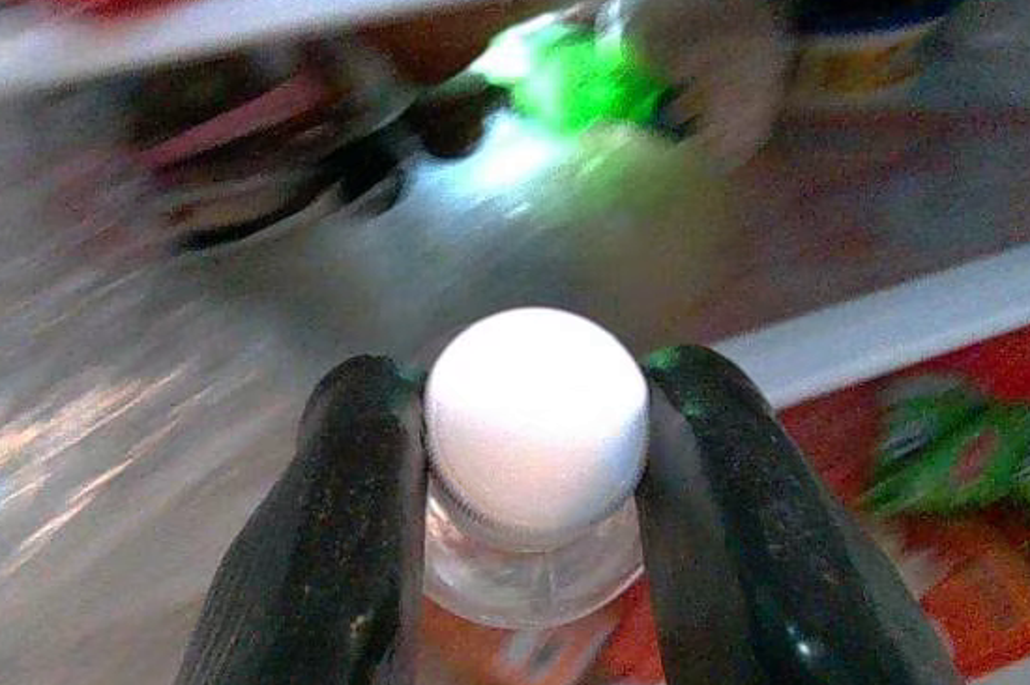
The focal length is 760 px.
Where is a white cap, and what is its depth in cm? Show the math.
Position in the image: (534, 393)
Edge pixels: (536, 307), (536, 549)
Apparent size = 549 − 307 = 242 px
Actual size ≈ 2.8 cm
Distance = focal length × actual size ÷ apparent size = 760 × 2.8 ÷ 242 = 8.8 cm
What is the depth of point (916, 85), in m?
0.42
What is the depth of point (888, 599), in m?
0.06
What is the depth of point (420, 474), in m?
0.08
